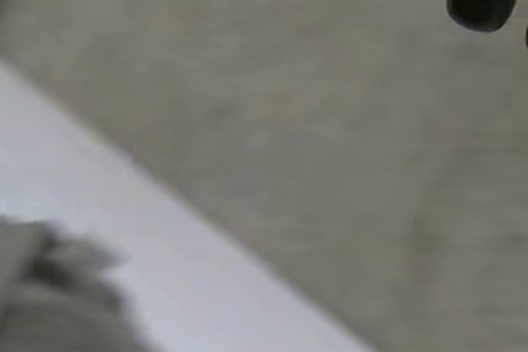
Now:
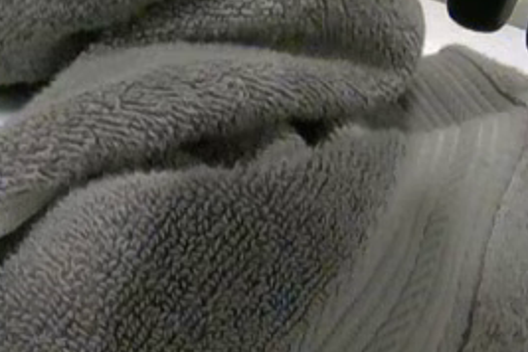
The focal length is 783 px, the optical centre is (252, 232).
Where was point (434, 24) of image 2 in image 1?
out of view
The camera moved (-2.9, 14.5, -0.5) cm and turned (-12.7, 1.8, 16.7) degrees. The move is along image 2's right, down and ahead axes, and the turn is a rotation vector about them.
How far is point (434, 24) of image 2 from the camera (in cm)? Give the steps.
Match in image 1: out of view, so can't triangulate
Depth ≈ 62.2 cm
